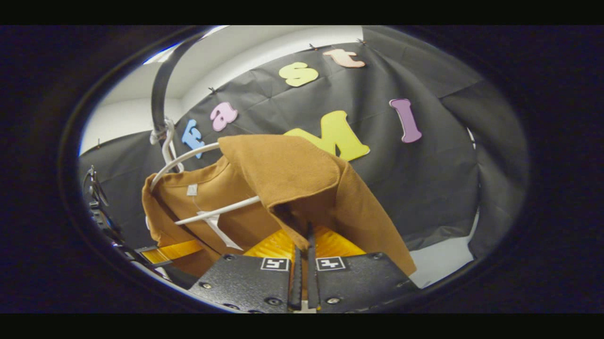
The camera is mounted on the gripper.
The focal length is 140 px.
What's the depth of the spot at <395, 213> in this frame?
64.7 centimetres.
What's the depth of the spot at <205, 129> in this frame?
61.4 centimetres.
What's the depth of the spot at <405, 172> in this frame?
54.3 centimetres.
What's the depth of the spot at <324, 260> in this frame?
7.2 centimetres.
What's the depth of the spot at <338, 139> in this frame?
58.5 centimetres.
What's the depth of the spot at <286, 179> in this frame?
11.7 centimetres.
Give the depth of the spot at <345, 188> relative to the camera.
12.7 centimetres.
